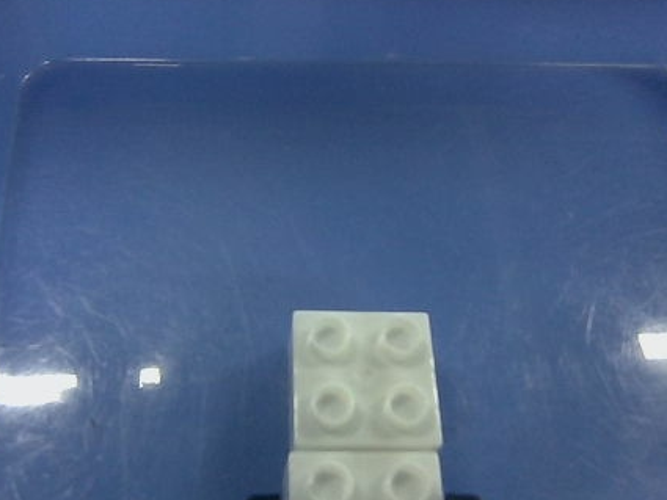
Prompt: Please give distance of the point at (396, 96) from the point at (529, 406). [millimeters] A rough figure will do.
Response: 106 millimetres

Prompt: Give me the range from the camera to the point at (316, 282). [millimeters] A rough figure will do.
Response: 196 millimetres

Prompt: What's farther from the viewpoint: the point at (495, 41) or the point at (529, 406)?
Response: the point at (495, 41)

Prompt: What is the distance between the point at (344, 372) and the point at (316, 282), measured point to point? [millimeters] A rough figure will do.
Response: 41 millimetres

Prompt: Say the depth of the point at (99, 141). [millimeters] A rough figure will do.
Response: 212 millimetres

Prompt: The point at (344, 372) or the point at (636, 38): which one is nearer the camera?
Response: the point at (344, 372)

Prompt: The point at (396, 96) — depth? [millimeters] A rough figure will do.
Response: 234 millimetres

Prompt: Taking depth into account, what's the distance between the point at (636, 38) and the point at (495, 41)? [millimeters] A rough figure will do.
Response: 48 millimetres

